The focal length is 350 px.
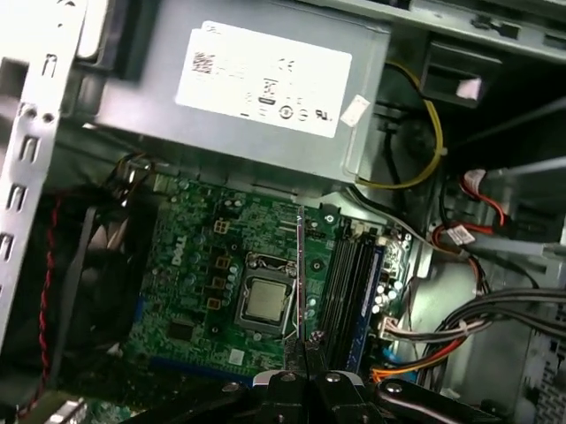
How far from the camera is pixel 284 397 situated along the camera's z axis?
10.0 cm

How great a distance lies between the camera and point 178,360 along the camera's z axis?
0.31 m

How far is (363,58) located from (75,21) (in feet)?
0.43

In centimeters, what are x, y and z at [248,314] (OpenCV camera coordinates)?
(-2.9, 8.5, 30.4)

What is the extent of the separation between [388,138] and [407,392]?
0.26 m

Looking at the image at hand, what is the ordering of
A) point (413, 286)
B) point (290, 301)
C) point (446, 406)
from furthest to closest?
point (413, 286), point (290, 301), point (446, 406)

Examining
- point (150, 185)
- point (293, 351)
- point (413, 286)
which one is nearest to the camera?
point (293, 351)

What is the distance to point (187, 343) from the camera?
1.008 ft

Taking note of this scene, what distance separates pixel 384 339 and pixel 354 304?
0.124 ft

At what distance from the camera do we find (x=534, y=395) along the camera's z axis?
0.32 metres

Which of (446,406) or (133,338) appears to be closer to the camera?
(446,406)

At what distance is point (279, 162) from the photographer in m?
0.17

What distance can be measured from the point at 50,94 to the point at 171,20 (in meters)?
0.07

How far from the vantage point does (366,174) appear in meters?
0.32

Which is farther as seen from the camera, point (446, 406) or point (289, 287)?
point (289, 287)

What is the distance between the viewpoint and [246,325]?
0.995ft

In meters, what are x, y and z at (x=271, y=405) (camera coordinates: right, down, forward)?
(-0.003, 0.052, 0.095)

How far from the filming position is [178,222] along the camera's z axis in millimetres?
308

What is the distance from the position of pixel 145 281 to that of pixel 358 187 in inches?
8.14

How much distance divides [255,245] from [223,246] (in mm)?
28

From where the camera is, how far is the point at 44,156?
15.3 centimetres

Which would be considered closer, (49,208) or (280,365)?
(49,208)

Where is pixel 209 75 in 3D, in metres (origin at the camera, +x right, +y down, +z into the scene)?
(-0.035, -0.068, 0.168)
